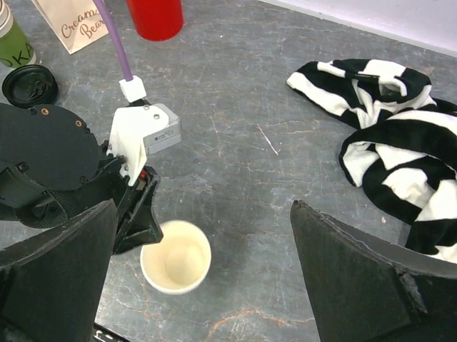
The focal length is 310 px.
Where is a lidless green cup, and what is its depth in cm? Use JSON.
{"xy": [4, 42], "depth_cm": 55.4}
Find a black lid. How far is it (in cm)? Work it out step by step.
Position in the image: (30, 88)
Endpoints: (2, 91), (55, 81)
Span in the image = sqrt((55 - 2)**2 + (91 - 81)**2) = 54 px
Actual span ~ 9.7 cm
Distance from the camera = focal length * actual span / span in the image = 310 * 9.7 / 54 = 55.7 cm
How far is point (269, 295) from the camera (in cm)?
46.7
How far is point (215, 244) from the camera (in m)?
0.497
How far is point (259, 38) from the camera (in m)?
0.634
